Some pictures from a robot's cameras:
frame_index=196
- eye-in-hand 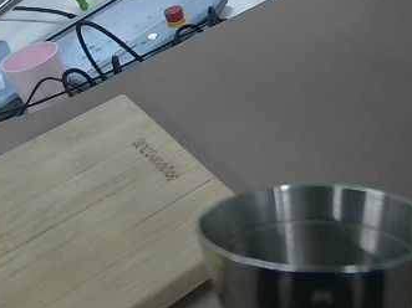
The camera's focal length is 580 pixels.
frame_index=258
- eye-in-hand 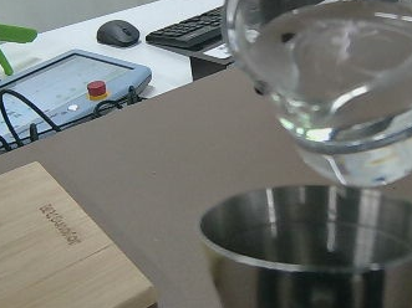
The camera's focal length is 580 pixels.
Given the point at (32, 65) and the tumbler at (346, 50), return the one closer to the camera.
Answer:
Between the point at (32, 65) and the tumbler at (346, 50), the lens is nearest to the tumbler at (346, 50).
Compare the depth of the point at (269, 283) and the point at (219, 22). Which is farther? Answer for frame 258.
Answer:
Out of the point at (269, 283) and the point at (219, 22), the one further from the camera is the point at (219, 22).
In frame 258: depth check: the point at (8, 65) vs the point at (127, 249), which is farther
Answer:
Between the point at (8, 65) and the point at (127, 249), the more distant from the lens is the point at (8, 65).
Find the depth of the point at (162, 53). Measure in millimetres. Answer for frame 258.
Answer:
From where the picture was taken, the point at (162, 53) is about 1176 millimetres away.
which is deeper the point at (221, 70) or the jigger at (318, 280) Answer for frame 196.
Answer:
Of the point at (221, 70) and the jigger at (318, 280), the more remote from the camera is the point at (221, 70).
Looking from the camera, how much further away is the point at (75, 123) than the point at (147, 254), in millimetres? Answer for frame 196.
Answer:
The difference in camera distance, the point at (75, 123) minus the point at (147, 254), is 157 millimetres.
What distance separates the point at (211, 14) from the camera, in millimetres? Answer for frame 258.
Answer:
The point at (211, 14) is at a depth of 1306 millimetres.
